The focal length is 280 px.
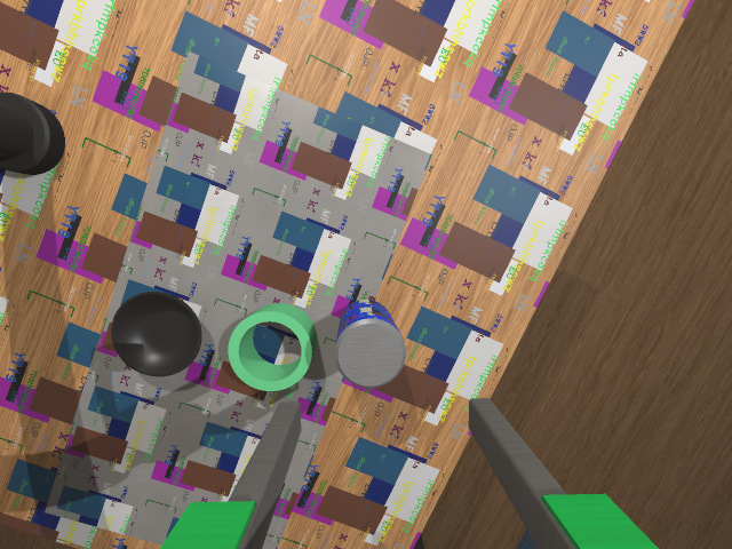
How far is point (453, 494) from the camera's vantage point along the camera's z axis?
144.5 centimetres

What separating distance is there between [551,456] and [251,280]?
1.823 metres

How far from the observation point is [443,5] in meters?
0.353

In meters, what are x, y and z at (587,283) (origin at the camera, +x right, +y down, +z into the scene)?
(1.089, 0.042, 1.360)

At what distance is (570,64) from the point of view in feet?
1.204

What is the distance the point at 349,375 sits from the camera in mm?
281

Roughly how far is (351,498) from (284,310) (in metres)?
0.310

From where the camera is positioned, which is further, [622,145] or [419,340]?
[622,145]

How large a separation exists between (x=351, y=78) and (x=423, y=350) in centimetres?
37.9

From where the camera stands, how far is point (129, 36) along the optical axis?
0.340 m

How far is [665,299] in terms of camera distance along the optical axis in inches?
54.62

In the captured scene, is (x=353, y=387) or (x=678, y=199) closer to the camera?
(x=353, y=387)

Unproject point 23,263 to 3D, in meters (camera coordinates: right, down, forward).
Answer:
(-0.448, -0.014, 0.361)

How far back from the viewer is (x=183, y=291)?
37.3 cm

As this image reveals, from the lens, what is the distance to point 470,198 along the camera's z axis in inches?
14.92

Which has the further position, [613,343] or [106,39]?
[613,343]

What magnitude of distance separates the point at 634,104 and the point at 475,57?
22.9 centimetres
